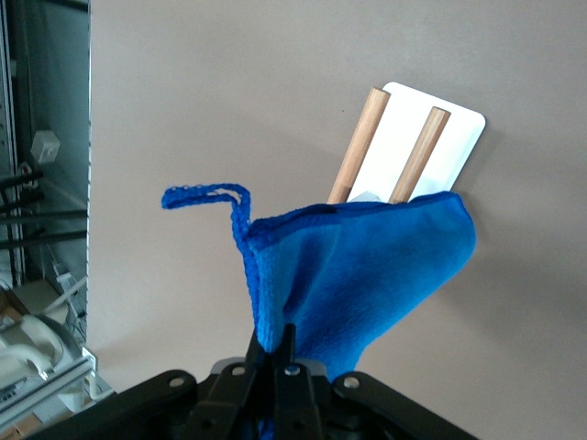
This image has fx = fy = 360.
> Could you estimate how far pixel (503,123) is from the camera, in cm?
Around 33.3 cm.
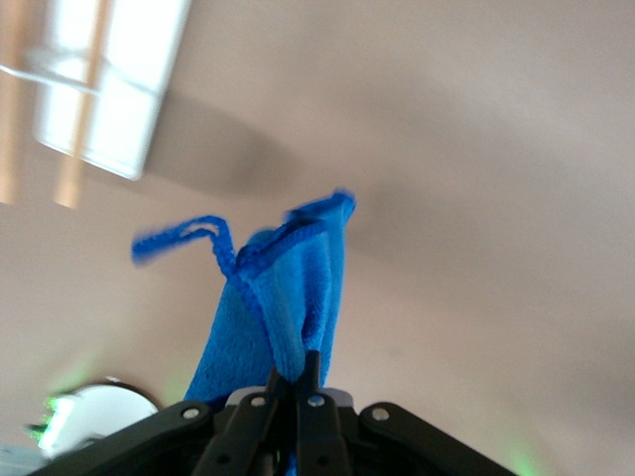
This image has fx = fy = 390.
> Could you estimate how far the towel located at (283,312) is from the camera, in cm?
Around 16.6 cm.
